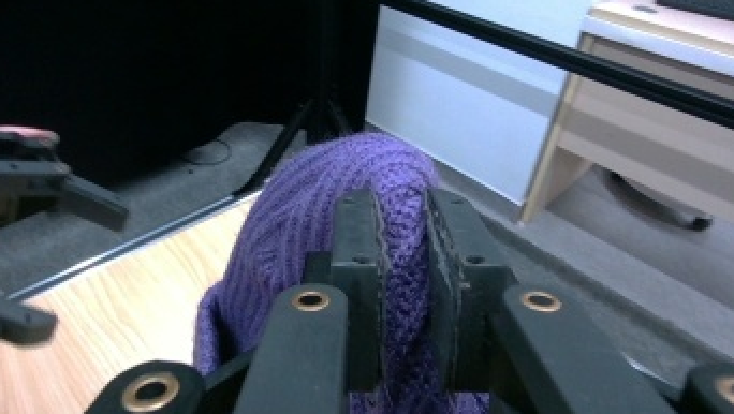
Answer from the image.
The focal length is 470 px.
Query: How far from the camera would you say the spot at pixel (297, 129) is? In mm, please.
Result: 1629mm
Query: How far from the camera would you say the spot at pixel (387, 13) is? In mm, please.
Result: 1651mm
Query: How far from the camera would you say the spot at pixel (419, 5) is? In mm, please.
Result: 1180mm
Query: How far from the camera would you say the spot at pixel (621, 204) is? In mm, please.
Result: 1763mm
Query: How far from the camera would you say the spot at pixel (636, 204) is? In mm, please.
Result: 1770mm
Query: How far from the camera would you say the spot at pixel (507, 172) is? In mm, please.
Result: 1592mm
